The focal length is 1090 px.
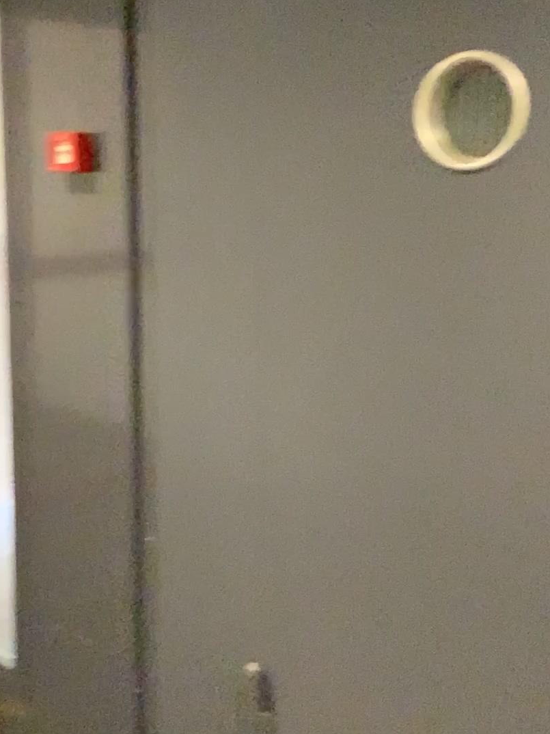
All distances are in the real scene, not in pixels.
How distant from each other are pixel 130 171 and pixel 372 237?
62cm

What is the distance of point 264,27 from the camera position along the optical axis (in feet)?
6.69

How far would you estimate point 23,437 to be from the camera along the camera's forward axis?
8.25ft

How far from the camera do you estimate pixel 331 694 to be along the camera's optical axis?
2.16 m

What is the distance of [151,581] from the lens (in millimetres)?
2436

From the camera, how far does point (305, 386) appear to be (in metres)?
2.09

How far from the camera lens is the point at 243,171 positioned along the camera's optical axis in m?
2.12

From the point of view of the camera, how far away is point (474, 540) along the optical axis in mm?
1913

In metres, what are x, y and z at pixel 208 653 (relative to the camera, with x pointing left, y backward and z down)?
(0.14, -2.35, 0.61)

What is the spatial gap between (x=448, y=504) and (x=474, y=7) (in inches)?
33.1

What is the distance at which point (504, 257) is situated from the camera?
1.80 metres

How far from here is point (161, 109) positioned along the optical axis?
7.30ft

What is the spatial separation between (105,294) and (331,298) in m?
0.62

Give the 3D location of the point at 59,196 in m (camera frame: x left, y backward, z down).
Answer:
(0.48, -2.39, -0.38)

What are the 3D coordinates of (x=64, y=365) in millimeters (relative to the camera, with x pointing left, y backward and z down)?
(479, -2465, -2)
